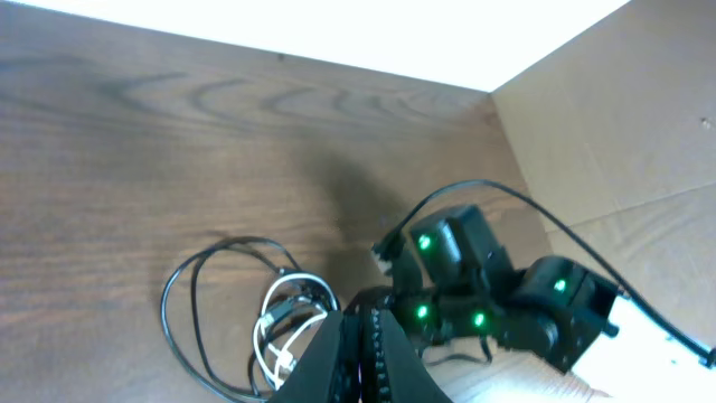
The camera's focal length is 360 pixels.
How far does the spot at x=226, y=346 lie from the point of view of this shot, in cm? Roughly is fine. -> 40 centimetres
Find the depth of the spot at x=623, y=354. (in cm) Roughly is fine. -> 25 centimetres
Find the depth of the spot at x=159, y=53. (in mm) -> 475 millimetres
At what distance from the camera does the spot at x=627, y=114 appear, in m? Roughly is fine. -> 0.78 metres
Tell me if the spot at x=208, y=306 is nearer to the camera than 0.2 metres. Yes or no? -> no
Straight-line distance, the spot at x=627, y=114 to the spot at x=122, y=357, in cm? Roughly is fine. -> 98 centimetres
